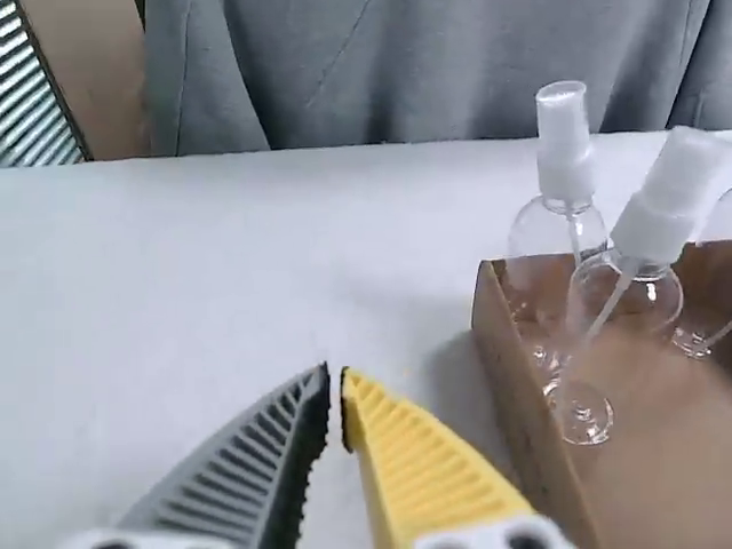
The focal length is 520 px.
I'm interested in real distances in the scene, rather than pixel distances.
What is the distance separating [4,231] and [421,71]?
0.37 meters

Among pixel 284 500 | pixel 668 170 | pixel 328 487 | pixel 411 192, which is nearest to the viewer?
pixel 284 500

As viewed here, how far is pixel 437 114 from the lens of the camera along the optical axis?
0.48 m

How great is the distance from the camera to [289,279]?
13.56 inches

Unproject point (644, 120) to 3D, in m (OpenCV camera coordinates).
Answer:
(0.271, -0.152, 0.510)

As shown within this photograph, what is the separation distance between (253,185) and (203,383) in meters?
0.20

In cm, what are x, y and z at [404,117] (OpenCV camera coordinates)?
(3.4, -14.9, 48.9)

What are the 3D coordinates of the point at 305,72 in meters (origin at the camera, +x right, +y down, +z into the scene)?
(-0.056, -0.182, 0.465)

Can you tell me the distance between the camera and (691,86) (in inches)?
19.84

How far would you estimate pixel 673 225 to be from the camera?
176 millimetres

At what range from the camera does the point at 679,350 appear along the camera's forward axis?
0.951ft

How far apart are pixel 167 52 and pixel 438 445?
1.514 feet

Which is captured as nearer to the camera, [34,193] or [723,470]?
[723,470]

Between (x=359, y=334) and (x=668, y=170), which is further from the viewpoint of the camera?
(x=359, y=334)

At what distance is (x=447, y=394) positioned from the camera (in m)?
0.27

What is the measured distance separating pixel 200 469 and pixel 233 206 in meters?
0.35

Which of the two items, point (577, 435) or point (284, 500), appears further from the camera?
point (577, 435)

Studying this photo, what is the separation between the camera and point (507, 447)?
0.25 metres

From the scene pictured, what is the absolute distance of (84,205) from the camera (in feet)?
1.43

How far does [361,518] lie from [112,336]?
19.1 centimetres

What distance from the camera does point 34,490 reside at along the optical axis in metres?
0.24

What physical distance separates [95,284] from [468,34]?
353 millimetres

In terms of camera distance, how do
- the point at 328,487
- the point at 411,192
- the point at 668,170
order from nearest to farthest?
the point at 668,170 < the point at 328,487 < the point at 411,192
